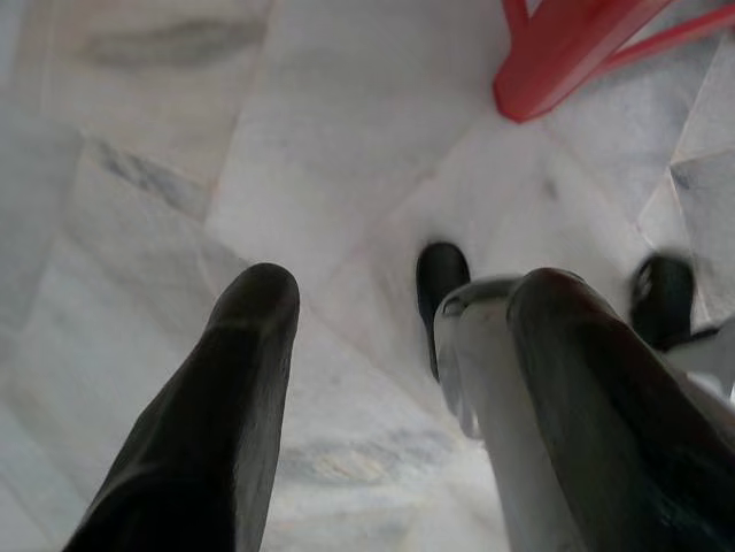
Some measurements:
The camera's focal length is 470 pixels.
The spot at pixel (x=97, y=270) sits 26 in from the camera.
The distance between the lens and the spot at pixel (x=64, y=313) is 27 in.
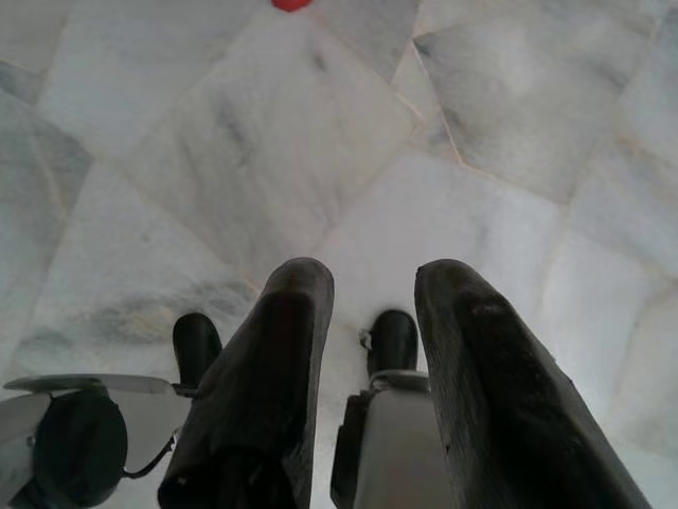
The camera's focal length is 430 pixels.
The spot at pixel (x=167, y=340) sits 26 in from the camera.
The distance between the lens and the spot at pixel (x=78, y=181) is 27 in.
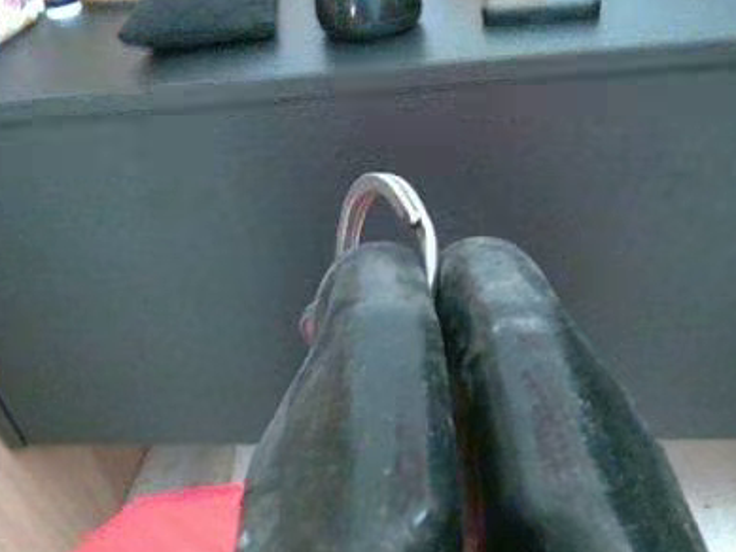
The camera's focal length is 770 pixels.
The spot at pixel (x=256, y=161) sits 19 in from the camera.
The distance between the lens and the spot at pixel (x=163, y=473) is 36 in.
